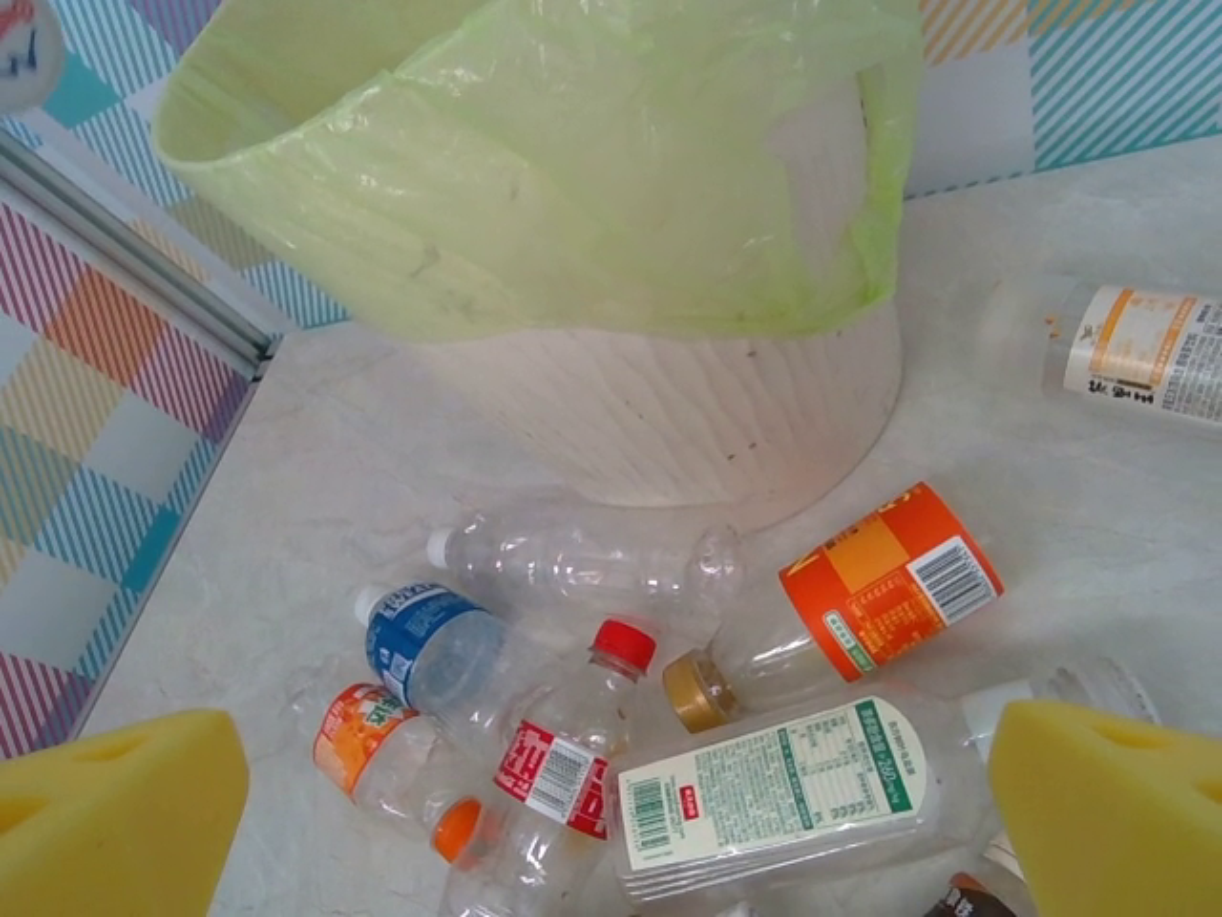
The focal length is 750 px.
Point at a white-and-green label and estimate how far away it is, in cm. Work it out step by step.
Pixel: (846, 765)
Edge pixels: (619, 816), (921, 750)
Apparent span = sqrt((921 - 619)**2 + (816 - 750)**2) = 309 px
Real span ~ 11.8 cm
Depth = focal length * real span / apparent span = 750 * 11.8 / 309 = 28.6 cm
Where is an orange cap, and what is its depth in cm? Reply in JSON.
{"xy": [455, 826], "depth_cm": 37.3}
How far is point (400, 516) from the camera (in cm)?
56.3
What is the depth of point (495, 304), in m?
0.242
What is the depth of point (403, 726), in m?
0.405
